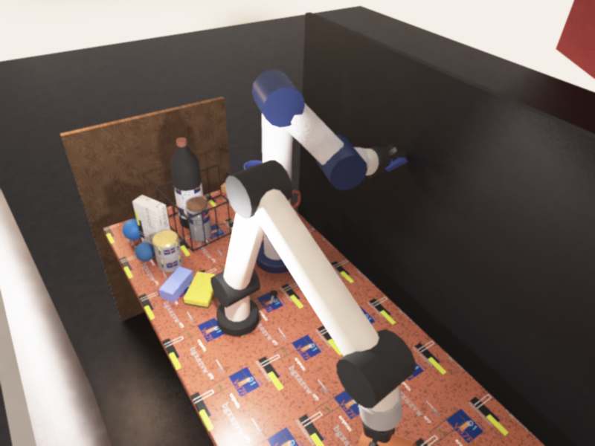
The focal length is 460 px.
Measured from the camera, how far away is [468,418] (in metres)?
1.05

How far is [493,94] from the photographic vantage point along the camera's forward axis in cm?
104.7

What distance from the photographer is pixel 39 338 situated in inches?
32.44

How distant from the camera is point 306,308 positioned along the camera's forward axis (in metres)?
1.29

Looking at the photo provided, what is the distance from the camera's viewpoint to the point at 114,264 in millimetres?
2001

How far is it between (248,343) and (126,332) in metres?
1.19

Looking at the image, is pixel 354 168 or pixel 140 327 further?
pixel 140 327

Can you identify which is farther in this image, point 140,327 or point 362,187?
point 140,327

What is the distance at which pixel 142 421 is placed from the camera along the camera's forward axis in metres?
1.83

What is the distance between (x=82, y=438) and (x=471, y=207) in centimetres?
103.4

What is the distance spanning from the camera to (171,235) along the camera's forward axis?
53.00 inches

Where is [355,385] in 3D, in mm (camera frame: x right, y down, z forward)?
(91, 253, 716)

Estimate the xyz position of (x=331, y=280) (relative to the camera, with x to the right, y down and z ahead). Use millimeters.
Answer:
(56, 96, 766)

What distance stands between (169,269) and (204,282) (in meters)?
0.13

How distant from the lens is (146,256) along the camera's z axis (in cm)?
138.1

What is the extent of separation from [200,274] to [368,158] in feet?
1.92

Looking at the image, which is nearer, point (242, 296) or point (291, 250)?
point (291, 250)
